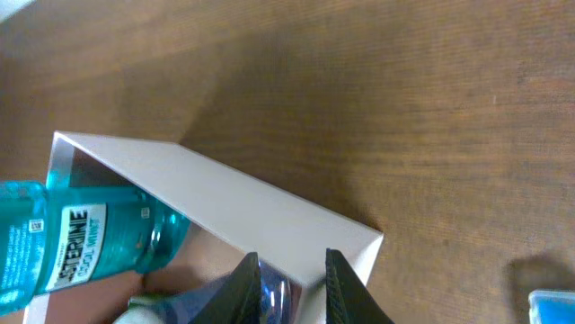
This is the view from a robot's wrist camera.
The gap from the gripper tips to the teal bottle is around 0.14 meters.
